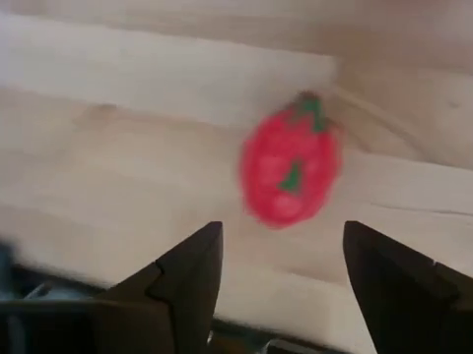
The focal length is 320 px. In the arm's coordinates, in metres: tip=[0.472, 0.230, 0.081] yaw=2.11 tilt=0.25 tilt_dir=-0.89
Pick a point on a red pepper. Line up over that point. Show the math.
Red pepper: at (290, 165)
Where the gripper would land: (301, 191)
Offset right in the image ≈ -0.006 m
Offset up in the image ≈ 0.012 m
Image right, in the arm's axes = (cos(yaw), sin(yaw)) = (cos(2.11), sin(2.11)) = (-0.513, 0.858)
Image up, in the arm's axes = (-sin(yaw), cos(yaw)) = (-0.858, -0.513)
Move = offset right × image right + offset up × image up = -0.006 × (-0.513, 0.858) + 0.012 × (-0.858, -0.513) = (-0.007, -0.011) m
Goal = tip + move = (0.472, 0.230) + (-0.007, -0.011) = (0.465, 0.219) m
Length of the move = √((-0.007)² + (-0.011)²) = 0.013 m
Lined up already (within 0.02 m)? 0.013 < 0.02, so yes
